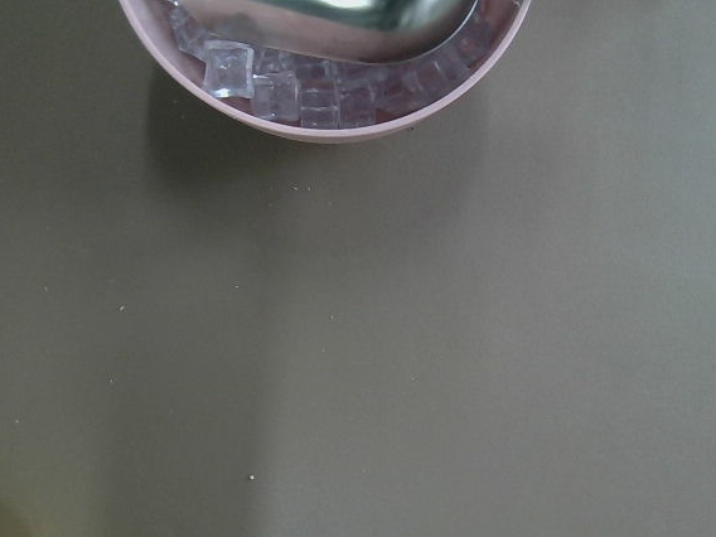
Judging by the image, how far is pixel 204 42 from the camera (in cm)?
29.1

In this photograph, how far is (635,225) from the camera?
1.170 feet

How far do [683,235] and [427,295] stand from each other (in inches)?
6.47

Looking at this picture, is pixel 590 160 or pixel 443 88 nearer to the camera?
pixel 443 88

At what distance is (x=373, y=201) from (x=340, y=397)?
4.71 inches

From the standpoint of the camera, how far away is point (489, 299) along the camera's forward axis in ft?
1.153

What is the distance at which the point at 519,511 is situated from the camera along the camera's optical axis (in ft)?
1.128

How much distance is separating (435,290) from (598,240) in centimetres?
10.6

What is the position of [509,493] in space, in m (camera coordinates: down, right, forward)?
(0.134, 0.090, 0.345)

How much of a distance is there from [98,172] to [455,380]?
247 mm

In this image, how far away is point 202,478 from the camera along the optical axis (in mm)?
342

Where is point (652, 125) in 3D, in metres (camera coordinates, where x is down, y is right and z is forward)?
(-0.090, 0.184, 0.361)

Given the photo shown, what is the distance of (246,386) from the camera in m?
0.346

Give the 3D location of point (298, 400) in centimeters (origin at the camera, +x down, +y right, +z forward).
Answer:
(7.8, -3.5, 34.6)

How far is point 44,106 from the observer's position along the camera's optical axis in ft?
1.159

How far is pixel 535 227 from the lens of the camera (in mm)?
355

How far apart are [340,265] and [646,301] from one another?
0.188 metres

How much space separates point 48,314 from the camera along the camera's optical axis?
346mm

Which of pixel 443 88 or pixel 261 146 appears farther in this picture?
pixel 261 146

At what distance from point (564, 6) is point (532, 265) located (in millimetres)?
165
